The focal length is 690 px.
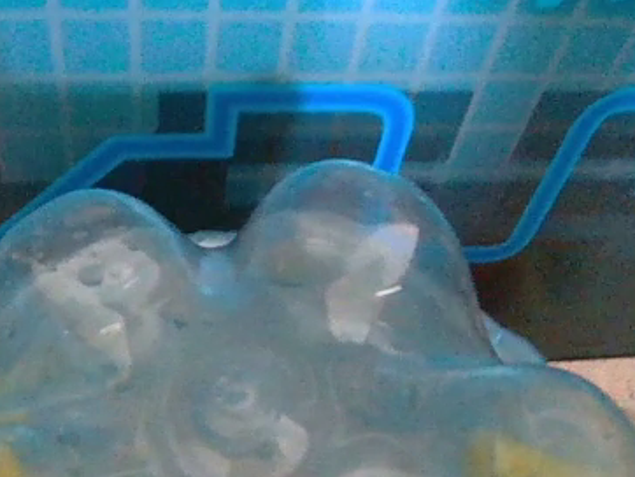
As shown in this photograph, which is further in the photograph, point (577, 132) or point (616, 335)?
point (616, 335)

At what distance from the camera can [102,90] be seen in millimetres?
335

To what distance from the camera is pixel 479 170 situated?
0.439 meters

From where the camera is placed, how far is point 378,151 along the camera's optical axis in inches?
16.12

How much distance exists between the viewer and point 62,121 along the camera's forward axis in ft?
1.130

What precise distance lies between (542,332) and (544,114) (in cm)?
24.7

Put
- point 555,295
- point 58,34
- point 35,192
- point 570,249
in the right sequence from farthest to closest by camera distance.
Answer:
point 555,295 → point 570,249 → point 35,192 → point 58,34

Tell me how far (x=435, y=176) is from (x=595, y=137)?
0.320 feet

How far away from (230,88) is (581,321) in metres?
0.390

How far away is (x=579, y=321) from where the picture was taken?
600mm

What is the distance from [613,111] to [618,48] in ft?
0.151

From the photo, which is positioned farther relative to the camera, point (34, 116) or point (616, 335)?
point (616, 335)

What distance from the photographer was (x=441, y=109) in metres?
0.395

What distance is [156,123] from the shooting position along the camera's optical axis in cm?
35.9

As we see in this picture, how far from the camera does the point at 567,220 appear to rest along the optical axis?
1.619 ft

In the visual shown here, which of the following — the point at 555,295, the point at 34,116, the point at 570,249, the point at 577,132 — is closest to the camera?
the point at 34,116

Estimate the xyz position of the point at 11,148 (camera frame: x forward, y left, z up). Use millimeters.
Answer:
(350, 165, 49)

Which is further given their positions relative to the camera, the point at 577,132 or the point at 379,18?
the point at 577,132

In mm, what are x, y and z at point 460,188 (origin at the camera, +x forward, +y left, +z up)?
(448, -89, 32)

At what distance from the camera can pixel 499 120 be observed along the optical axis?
410mm

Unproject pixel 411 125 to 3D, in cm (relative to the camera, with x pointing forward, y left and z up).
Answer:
(39.8, -5.2, 6.5)

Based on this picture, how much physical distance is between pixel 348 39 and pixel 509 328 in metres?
0.330

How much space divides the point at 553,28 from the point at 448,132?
0.077 metres
